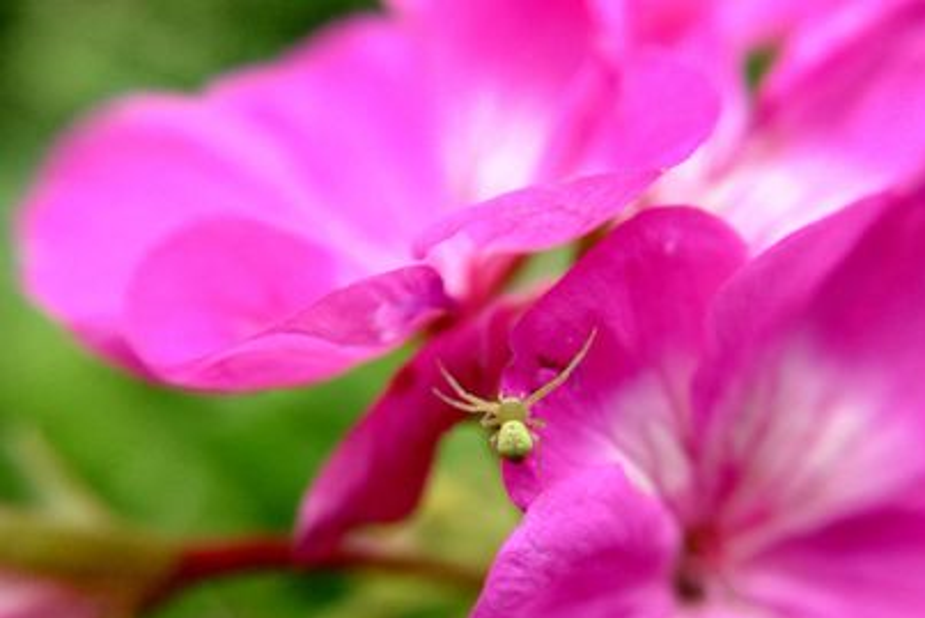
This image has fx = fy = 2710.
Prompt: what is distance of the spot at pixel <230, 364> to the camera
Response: 14.4 cm

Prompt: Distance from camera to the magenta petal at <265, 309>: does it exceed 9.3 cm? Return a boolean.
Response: True

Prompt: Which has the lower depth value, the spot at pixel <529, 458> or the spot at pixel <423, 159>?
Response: The spot at pixel <529, 458>

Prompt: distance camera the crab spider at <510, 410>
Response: 13.7 cm

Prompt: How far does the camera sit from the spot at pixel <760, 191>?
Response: 15.9 cm

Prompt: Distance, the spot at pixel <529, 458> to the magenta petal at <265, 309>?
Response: 2.0 cm

